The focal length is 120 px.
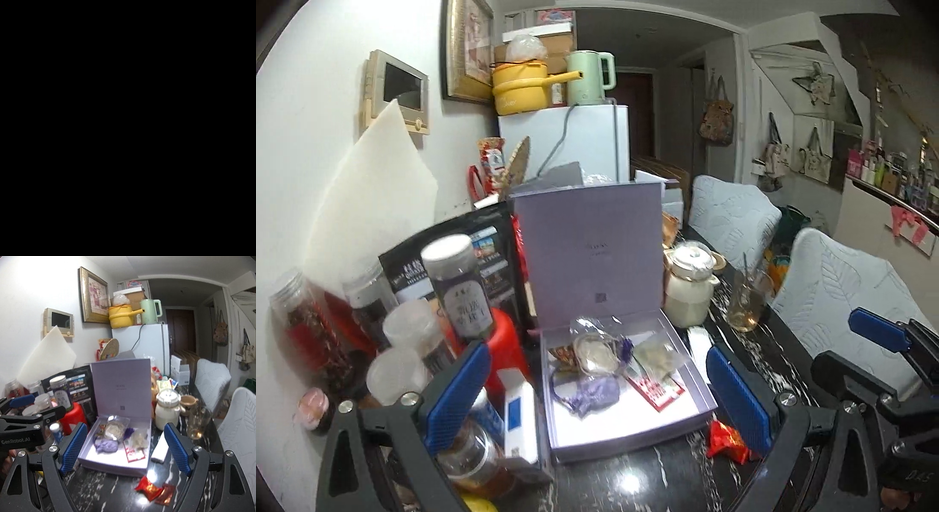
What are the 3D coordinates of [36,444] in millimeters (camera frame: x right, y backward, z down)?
(-92, -84, 59)

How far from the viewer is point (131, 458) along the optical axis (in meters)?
0.339

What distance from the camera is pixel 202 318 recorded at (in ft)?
8.468

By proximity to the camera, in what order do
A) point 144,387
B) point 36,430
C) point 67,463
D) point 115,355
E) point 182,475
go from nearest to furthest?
point 67,463
point 36,430
point 182,475
point 144,387
point 115,355

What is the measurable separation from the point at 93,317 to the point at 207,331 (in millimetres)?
3029

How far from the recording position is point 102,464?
284mm

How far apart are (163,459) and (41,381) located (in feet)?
1.773

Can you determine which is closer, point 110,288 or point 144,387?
point 144,387

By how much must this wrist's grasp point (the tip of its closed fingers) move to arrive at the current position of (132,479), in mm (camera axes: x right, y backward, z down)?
(17, -147, 233)

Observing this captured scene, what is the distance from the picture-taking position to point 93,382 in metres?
0.463

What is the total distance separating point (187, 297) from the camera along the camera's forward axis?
1.981 metres

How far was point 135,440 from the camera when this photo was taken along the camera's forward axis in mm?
387

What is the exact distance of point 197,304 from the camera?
2.398 meters

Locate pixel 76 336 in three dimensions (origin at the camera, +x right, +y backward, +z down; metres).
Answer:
(-0.335, -0.707, -0.316)

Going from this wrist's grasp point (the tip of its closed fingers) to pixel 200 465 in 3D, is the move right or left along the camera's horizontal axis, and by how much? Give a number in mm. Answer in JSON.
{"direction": "right", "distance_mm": 48}

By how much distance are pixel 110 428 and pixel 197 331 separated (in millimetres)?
3856

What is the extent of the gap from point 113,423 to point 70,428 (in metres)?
0.161

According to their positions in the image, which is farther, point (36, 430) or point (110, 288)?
point (110, 288)

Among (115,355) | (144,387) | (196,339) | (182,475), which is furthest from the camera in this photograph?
(196,339)

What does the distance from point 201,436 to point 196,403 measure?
180mm

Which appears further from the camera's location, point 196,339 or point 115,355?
point 196,339

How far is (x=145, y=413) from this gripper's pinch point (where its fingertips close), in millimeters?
339

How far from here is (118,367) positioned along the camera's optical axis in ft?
1.392

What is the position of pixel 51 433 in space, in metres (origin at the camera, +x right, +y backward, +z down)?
(-0.243, -0.306, 0.154)

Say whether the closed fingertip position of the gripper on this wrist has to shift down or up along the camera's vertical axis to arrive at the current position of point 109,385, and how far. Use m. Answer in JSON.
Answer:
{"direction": "up", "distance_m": 0.039}

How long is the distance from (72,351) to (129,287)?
922 millimetres

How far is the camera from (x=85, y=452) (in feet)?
1.167
